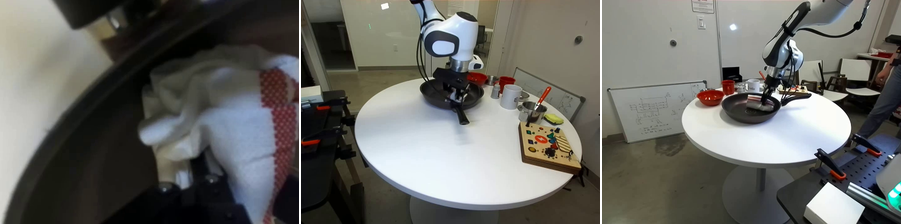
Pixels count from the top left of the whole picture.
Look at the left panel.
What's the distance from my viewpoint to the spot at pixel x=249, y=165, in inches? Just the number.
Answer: 5.0
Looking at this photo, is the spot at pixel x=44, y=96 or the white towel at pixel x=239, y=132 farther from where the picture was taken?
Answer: spot at pixel x=44, y=96
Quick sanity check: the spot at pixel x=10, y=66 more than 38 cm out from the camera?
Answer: no
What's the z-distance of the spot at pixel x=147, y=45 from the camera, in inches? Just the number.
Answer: 5.9
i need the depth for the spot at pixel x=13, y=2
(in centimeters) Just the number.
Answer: 14.6
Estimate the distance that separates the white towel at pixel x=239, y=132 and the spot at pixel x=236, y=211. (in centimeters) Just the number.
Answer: 3.9
